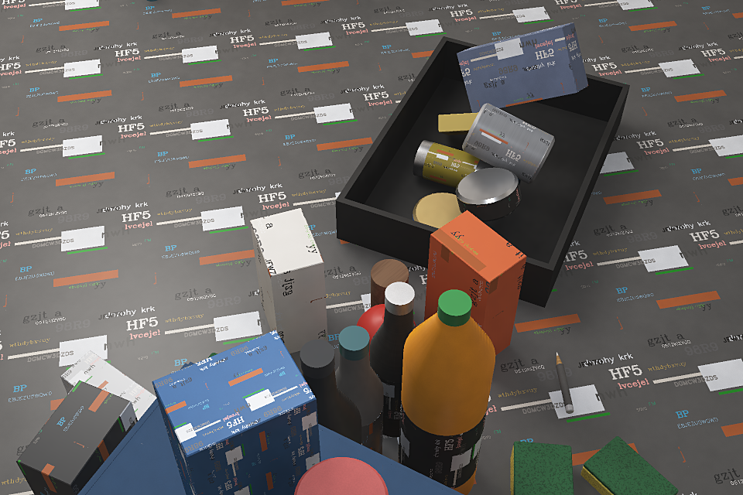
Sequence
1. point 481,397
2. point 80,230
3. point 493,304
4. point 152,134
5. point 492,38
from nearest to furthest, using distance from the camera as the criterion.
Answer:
point 481,397
point 493,304
point 80,230
point 152,134
point 492,38

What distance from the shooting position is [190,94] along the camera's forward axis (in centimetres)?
152.6

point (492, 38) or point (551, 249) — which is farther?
point (492, 38)

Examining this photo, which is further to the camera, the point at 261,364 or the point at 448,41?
the point at 448,41

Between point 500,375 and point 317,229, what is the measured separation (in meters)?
0.34

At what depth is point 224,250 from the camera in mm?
1305

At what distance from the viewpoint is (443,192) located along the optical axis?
132.7 centimetres

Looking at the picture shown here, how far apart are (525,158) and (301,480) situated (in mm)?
774

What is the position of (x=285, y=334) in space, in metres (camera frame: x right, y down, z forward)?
(-0.105, 0.106, 1.158)

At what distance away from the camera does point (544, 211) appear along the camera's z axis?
135.2cm

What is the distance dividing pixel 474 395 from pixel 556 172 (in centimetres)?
59.6

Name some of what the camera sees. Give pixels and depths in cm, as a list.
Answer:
- can [489,193]: 125.3 cm

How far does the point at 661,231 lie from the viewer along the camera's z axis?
1331 millimetres

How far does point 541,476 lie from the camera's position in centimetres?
104.0

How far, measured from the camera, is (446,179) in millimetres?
1354

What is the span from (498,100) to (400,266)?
329 mm

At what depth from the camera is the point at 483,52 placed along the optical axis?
135.2 centimetres

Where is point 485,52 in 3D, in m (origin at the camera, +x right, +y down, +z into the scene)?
(0.162, -0.277, 1.350)
